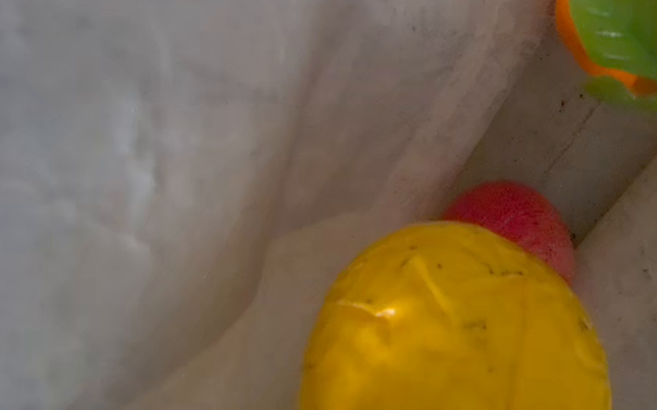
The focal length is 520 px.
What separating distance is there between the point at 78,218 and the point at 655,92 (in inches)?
5.49

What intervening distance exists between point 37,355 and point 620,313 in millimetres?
182

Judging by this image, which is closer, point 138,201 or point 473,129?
point 138,201

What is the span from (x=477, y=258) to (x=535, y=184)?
13.0 centimetres

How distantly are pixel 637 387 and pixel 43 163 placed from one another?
0.624 feet

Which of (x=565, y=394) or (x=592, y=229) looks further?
(x=592, y=229)

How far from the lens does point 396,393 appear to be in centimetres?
9.3

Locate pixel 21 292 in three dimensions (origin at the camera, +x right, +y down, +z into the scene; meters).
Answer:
(-0.039, 0.010, 0.081)

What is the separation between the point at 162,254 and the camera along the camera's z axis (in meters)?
0.098

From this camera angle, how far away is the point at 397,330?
99 mm

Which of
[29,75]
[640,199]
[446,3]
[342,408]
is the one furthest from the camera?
[640,199]

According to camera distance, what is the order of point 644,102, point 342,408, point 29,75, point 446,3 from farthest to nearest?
point 446,3 → point 644,102 → point 342,408 → point 29,75

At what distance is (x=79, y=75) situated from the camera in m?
0.078

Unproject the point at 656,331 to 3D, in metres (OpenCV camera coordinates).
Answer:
(0.120, 0.044, 0.173)

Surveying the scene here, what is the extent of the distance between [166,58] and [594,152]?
0.583ft

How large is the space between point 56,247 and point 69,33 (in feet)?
0.089

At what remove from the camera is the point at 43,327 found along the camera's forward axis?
3.37 inches

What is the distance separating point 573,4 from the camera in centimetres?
11.4

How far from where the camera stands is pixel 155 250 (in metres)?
0.096

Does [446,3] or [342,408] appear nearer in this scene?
[342,408]

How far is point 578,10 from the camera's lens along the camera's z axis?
11.4 cm

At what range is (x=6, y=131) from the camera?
74 millimetres

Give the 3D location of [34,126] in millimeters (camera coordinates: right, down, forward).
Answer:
(-35, -10, 77)
